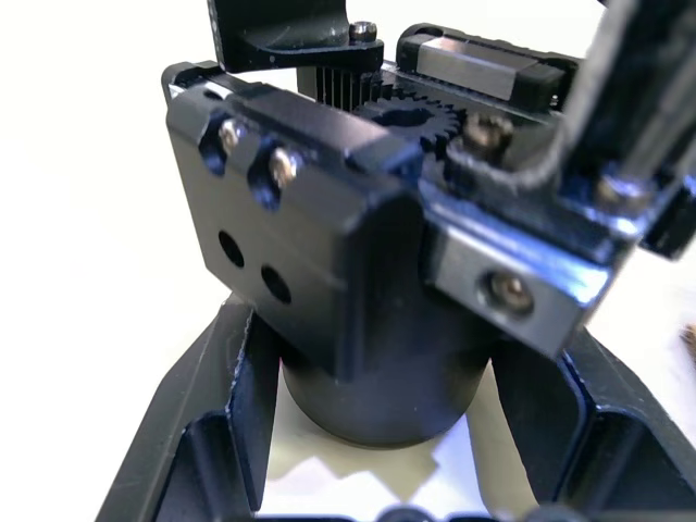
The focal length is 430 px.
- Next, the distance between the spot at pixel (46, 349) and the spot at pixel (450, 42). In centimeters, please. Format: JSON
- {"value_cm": 10.8}
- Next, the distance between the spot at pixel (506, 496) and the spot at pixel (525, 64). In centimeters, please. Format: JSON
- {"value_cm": 7.8}
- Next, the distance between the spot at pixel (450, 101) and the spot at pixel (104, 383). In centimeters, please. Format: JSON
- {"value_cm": 9.1}
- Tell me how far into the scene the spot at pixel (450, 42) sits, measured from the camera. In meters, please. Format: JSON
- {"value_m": 0.071}
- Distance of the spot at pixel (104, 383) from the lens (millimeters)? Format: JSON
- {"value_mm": 94}
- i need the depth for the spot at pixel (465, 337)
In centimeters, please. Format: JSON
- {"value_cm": 7.0}
